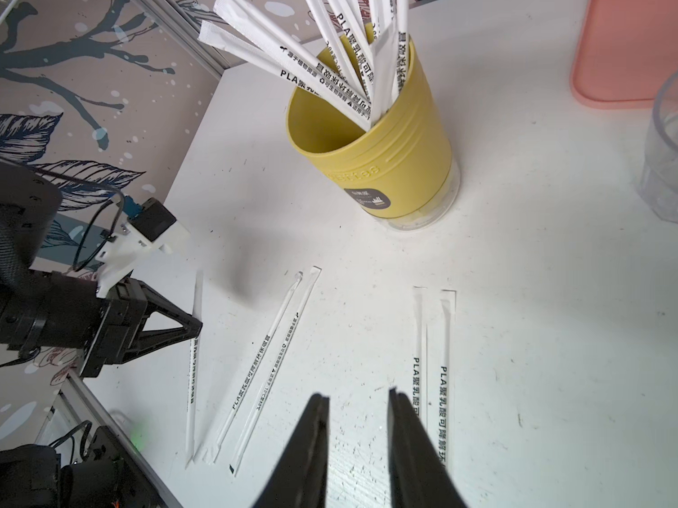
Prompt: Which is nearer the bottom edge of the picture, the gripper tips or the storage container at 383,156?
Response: the gripper tips

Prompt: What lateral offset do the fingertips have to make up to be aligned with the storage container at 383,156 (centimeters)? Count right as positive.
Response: +1.9

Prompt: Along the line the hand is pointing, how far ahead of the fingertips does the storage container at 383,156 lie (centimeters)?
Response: 16.0

